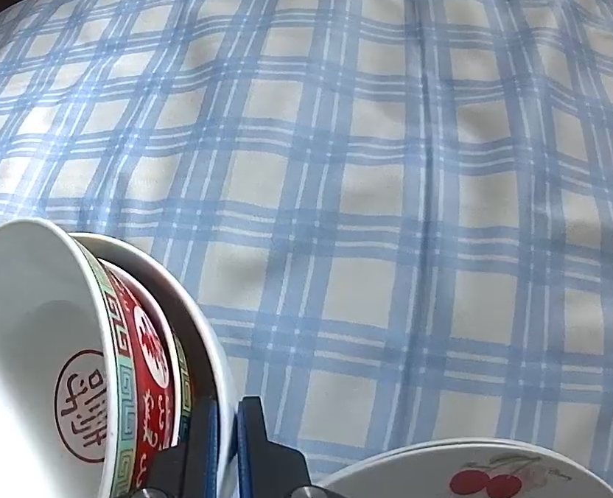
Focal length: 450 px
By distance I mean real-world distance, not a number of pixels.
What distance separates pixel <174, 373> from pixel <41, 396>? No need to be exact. 79mm
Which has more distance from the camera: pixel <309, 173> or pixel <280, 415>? pixel <309, 173>
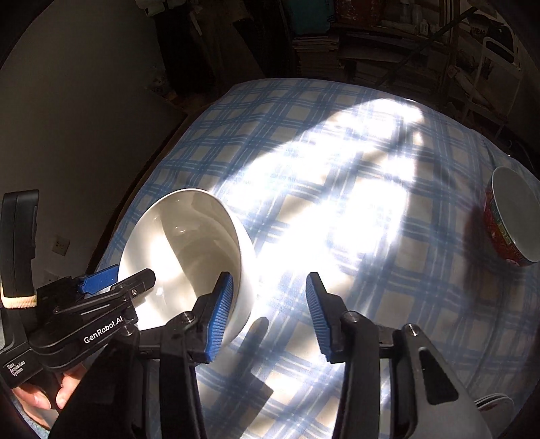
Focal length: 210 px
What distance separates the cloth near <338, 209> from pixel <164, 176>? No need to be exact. 261mm
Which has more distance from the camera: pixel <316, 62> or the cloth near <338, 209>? pixel <316, 62>
